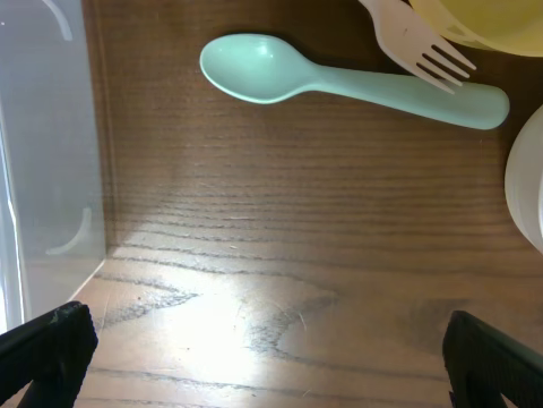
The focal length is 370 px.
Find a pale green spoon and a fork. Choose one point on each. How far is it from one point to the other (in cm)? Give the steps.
Pale green spoon: pixel (252, 64), depth ≈ 18.4 cm
Fork: pixel (408, 40), depth ≈ 18.4 cm
Difference across the image ≈ 8.0 cm
Depth difference = 18.4 - 18.4 = 0.0 cm
Total distance = √(difference across the image² + depth difference²) = √(8.0² + 0.0²) = 8.0 cm
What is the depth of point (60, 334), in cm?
8.2
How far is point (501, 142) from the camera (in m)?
0.198
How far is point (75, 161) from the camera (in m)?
0.205
